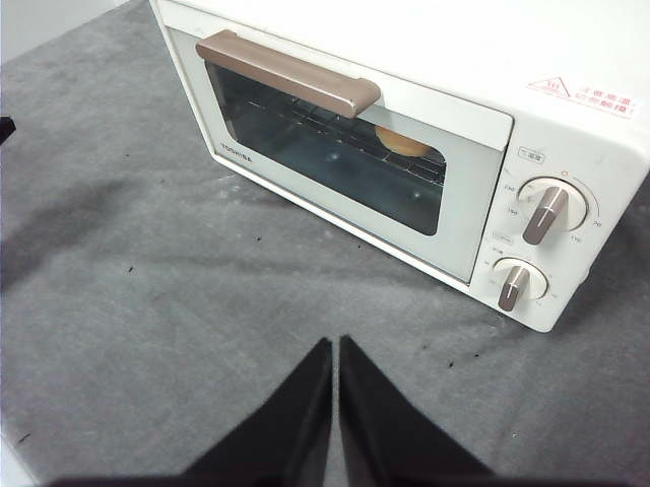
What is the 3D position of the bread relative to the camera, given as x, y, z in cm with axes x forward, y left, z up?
(32.7, -4.5, 7.1)

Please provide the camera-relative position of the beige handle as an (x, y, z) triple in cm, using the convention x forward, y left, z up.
(27.5, 0.7, 9.3)

